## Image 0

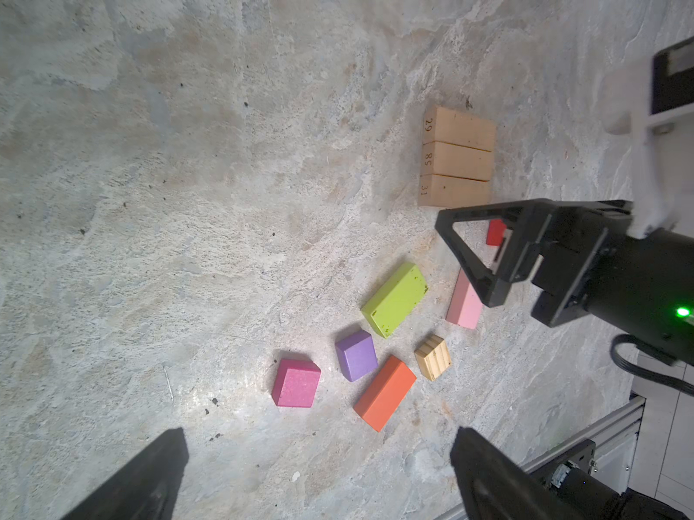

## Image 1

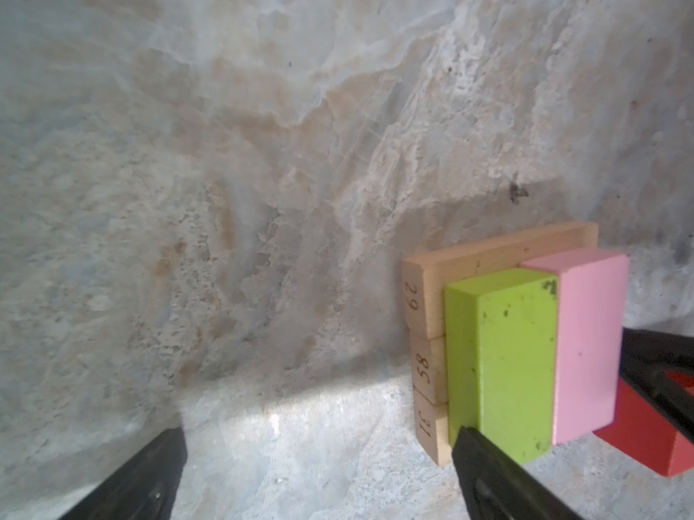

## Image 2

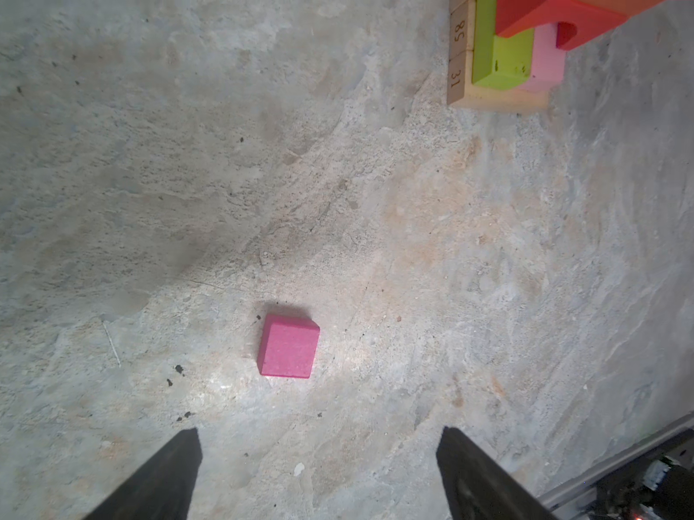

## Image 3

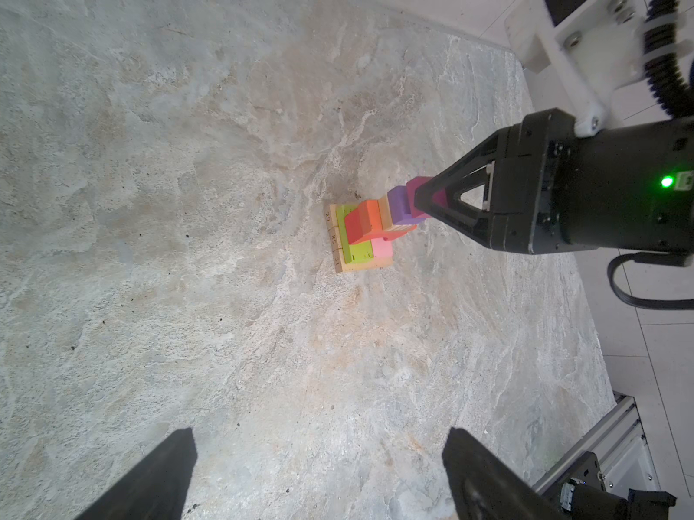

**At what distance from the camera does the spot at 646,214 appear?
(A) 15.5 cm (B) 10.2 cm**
A

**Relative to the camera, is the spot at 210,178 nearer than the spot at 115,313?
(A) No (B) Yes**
A

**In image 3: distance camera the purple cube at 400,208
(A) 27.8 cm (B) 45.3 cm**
A

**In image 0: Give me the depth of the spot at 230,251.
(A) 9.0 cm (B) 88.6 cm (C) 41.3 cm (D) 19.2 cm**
D

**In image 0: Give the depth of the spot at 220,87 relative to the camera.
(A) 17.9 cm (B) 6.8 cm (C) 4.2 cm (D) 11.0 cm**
A

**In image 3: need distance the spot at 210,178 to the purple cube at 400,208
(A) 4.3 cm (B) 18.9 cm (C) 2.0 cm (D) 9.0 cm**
B

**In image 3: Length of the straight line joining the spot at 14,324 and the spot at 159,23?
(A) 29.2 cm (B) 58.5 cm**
A

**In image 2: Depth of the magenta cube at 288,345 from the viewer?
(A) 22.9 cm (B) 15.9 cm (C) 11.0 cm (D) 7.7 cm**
B

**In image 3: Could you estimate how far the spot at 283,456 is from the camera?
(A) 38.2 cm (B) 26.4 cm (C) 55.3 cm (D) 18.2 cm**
B

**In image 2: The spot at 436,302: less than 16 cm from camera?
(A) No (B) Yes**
A

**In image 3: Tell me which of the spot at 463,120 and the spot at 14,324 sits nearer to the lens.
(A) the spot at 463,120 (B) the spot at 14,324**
B

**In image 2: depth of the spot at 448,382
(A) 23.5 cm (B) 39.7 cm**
A

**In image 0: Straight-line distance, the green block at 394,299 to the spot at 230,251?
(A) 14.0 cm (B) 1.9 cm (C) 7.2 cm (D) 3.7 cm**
A

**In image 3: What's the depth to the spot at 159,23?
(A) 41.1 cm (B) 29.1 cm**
B

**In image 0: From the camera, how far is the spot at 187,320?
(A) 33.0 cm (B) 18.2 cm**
B

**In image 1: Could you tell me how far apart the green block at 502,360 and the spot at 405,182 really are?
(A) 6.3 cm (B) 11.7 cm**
A

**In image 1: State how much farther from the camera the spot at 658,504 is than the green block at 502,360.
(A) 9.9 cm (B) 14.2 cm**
A

